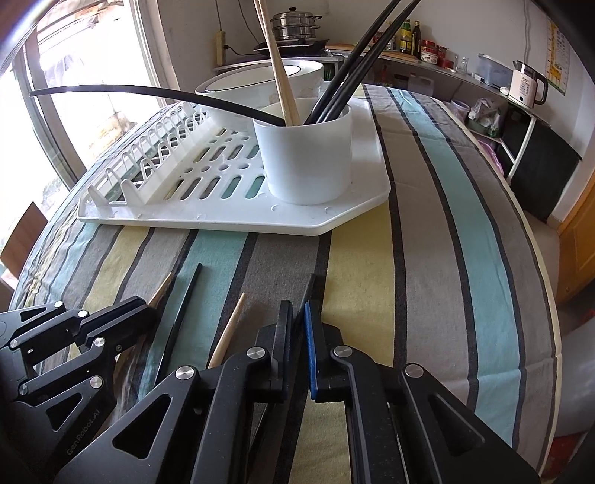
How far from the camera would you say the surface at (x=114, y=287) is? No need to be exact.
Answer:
15 centimetres.
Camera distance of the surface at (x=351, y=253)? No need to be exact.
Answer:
15 centimetres.
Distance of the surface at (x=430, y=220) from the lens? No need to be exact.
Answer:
16 centimetres.
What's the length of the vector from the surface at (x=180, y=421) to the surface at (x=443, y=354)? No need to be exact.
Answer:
13 centimetres.
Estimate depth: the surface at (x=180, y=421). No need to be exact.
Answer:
5 centimetres.
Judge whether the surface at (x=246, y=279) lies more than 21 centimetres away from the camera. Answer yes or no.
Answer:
No.
